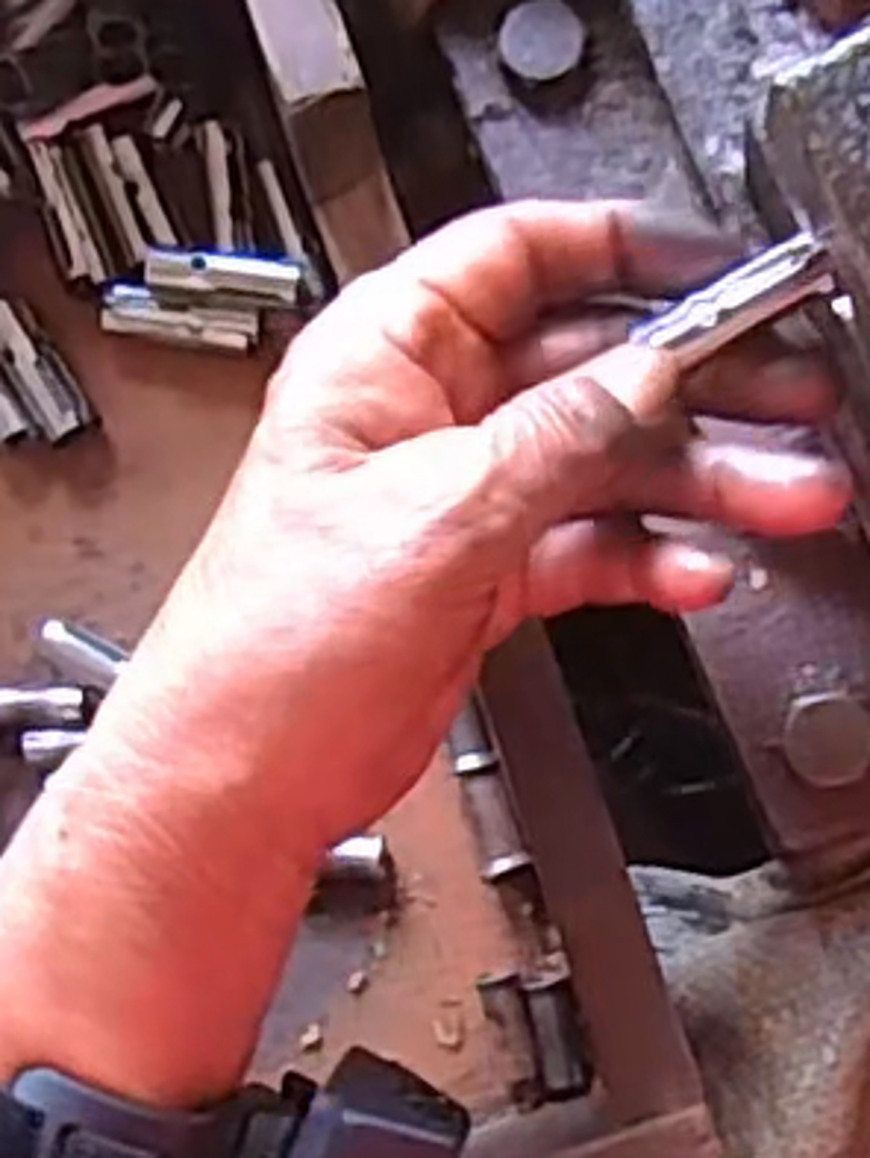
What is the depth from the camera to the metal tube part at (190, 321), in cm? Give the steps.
Edge pixels: (100, 305), (261, 340)
True span parallel to the image plane ~ 4.0 cm
Span in the image = sqrt((261 - 100)**2 + (340 - 305)**2) = 165 px
Focal length ~ 1640 px
Depth = focal length * true span / span in the image = 1640 * 4.0 / 165 = 39.8 cm
